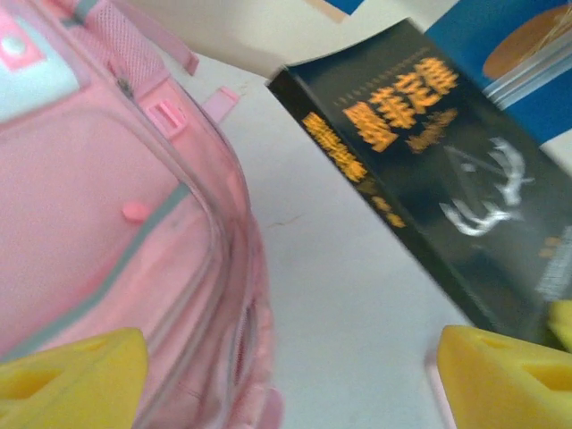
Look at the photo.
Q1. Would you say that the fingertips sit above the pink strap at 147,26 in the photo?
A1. no

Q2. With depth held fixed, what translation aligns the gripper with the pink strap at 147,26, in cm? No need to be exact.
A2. 16 cm left, then 8 cm up

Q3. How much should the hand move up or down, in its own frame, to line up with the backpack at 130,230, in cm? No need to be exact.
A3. 4 cm down

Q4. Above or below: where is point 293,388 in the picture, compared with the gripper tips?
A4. below

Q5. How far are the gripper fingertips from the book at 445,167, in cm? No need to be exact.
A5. about 15 cm

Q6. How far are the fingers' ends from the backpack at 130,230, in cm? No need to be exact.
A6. about 17 cm

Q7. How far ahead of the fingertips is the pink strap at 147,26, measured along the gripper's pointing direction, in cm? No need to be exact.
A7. about 36 cm

